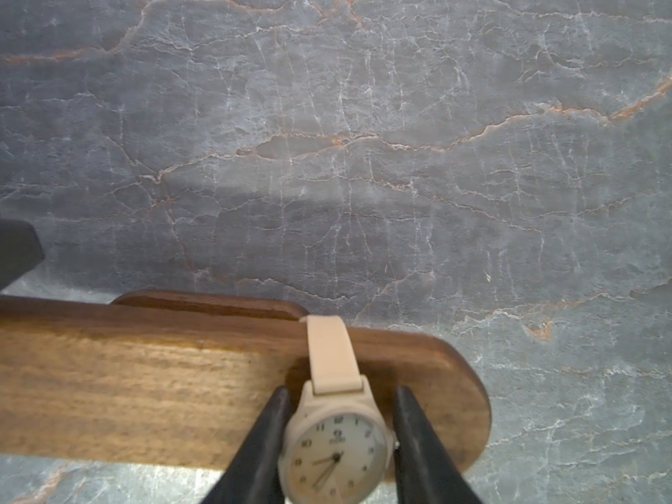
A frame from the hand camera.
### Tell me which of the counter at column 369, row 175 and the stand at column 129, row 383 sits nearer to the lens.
The stand

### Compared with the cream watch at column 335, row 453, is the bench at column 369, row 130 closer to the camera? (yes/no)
No

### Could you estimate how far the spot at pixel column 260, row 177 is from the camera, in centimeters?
19.0 cm

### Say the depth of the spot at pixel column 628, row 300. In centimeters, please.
19.1 cm

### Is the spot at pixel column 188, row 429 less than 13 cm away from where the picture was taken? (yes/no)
Yes

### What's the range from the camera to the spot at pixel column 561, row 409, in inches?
7.2 in

